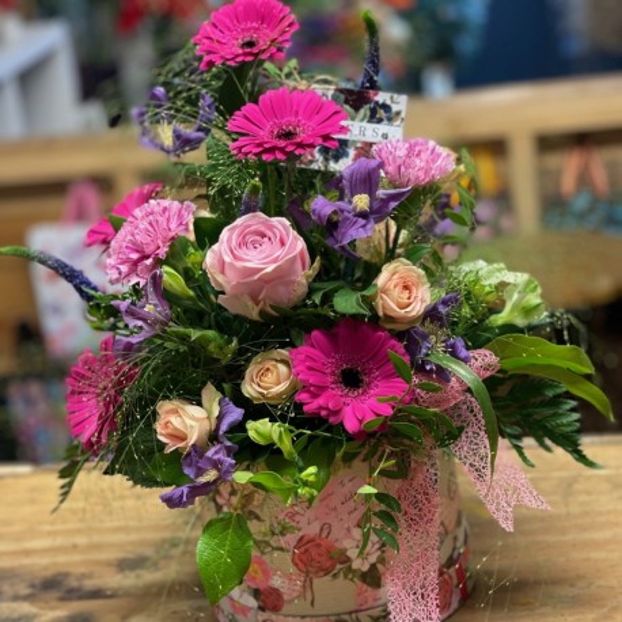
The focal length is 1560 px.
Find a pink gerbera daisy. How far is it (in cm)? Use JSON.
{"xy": [348, 374], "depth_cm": 116.9}
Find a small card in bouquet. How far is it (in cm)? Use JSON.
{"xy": [360, 125], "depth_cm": 126.0}
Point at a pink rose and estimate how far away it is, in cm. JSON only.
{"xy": [260, 265], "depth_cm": 114.1}
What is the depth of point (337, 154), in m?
1.25
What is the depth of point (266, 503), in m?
1.22
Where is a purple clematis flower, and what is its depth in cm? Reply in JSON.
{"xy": [208, 462], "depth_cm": 115.3}
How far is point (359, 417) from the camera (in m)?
1.14
